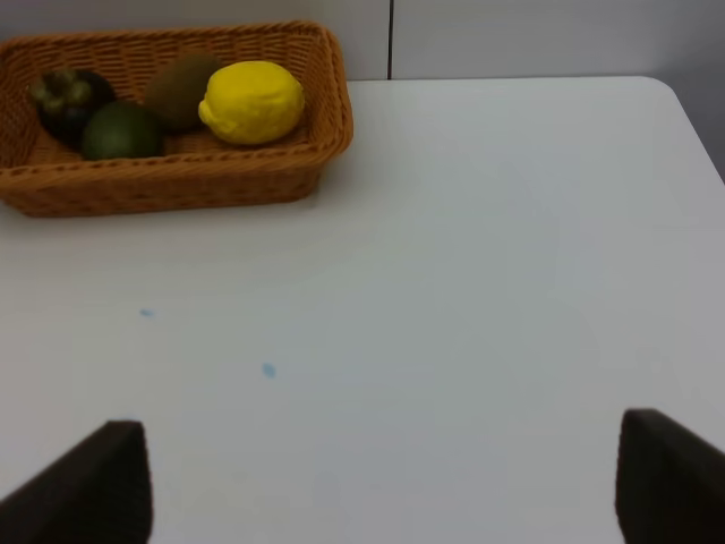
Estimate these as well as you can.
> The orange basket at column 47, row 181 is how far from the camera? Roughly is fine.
466mm
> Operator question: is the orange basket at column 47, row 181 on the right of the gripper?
nope
